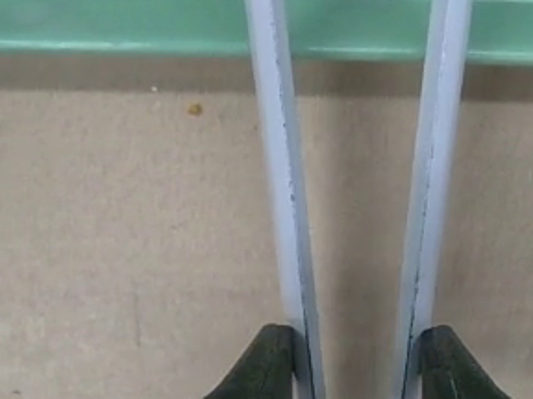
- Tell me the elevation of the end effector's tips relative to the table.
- 0.029 metres
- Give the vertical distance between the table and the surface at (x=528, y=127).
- 0.000 metres
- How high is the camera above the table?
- 0.169 metres
